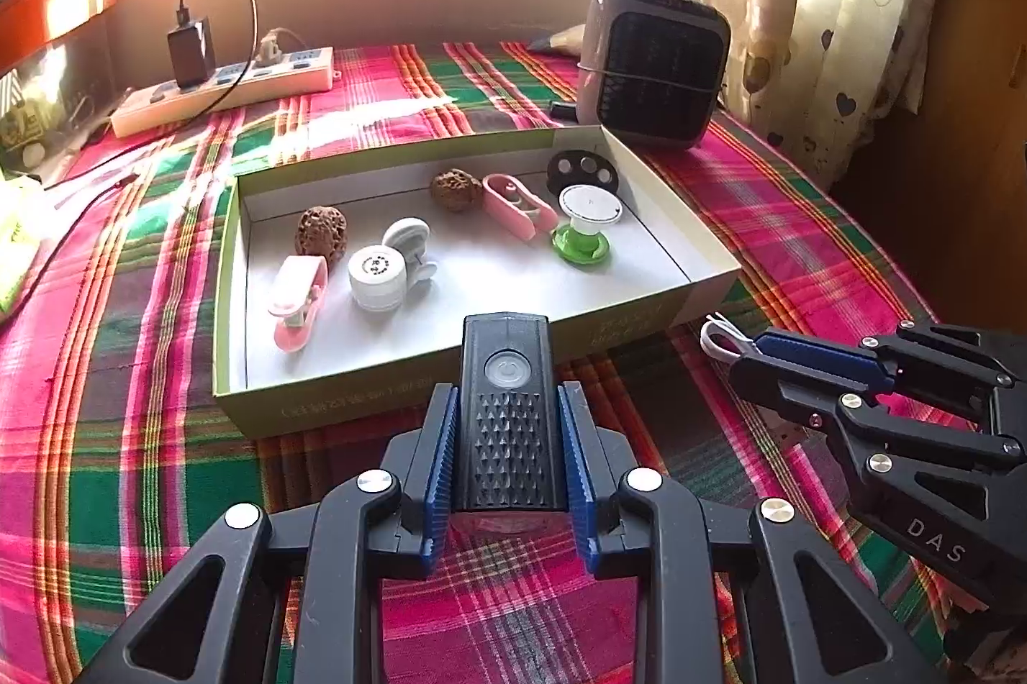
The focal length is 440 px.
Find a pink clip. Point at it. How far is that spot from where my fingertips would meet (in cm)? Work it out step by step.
Where the fingertips would meet: pixel (504, 398), depth ≈ 13.1 cm
Pink clip: pixel (511, 205), depth ≈ 24.2 cm
Forward = object depth - fingertip depth = 24.2 - 13.1 = 11.1 cm
Right of the fingertips ≈ 0.4 cm
Down from the fingertips ≈ -7.8 cm
Distance = sqrt(forward^2 + right^2 + down^2) = sqrt(11.1^2 + 0.4^2 + (-7.8)^2) = 13.6 cm
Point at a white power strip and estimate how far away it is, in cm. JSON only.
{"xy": [307, 71], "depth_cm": 36.2}
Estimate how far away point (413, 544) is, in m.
0.067
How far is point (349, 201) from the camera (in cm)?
25.5
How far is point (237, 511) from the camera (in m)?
0.065
